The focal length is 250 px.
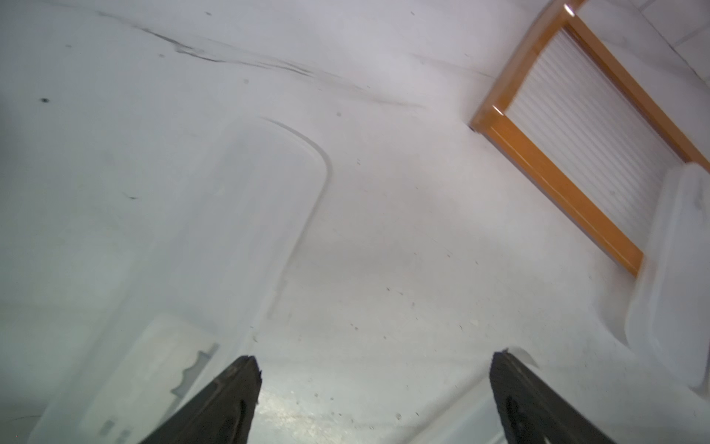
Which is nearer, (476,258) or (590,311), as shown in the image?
(476,258)

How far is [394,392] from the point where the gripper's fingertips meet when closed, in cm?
11.4

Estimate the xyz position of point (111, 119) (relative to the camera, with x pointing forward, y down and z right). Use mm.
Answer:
(159, -62, -163)

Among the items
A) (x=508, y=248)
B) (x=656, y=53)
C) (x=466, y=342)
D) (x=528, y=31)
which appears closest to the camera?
(x=466, y=342)

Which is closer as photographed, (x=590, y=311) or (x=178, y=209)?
(x=178, y=209)

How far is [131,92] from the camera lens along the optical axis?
0.539 ft

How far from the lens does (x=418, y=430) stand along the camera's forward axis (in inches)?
7.31

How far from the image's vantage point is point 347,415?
174 millimetres

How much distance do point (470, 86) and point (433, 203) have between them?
0.391 ft

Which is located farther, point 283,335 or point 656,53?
point 656,53

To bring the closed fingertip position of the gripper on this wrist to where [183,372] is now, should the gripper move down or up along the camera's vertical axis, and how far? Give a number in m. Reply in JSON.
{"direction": "down", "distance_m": 0.035}

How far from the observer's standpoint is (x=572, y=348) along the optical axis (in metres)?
0.23

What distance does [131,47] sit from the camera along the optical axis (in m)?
0.17

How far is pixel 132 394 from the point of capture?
0.475 ft

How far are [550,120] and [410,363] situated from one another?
0.26m

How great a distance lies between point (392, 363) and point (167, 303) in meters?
0.16

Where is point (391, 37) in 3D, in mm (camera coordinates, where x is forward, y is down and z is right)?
(224, -156, 24)

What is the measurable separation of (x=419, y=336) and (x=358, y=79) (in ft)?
0.67

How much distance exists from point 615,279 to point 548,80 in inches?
8.18

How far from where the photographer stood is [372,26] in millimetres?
220

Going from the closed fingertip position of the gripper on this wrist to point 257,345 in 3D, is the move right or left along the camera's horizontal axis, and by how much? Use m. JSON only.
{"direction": "left", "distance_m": 0.071}

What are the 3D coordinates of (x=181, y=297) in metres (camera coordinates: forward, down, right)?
(0.157, 0.044, -0.116)

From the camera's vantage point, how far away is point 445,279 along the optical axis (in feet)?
0.68

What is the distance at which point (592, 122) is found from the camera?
0.884 ft

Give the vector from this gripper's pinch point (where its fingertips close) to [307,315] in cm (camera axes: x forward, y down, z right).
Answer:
(8.0, 1.1, -4.0)

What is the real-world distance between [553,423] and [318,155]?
0.595 ft

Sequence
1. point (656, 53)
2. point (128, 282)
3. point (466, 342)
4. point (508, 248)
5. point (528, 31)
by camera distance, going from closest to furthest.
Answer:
point (128, 282) < point (466, 342) < point (508, 248) < point (528, 31) < point (656, 53)
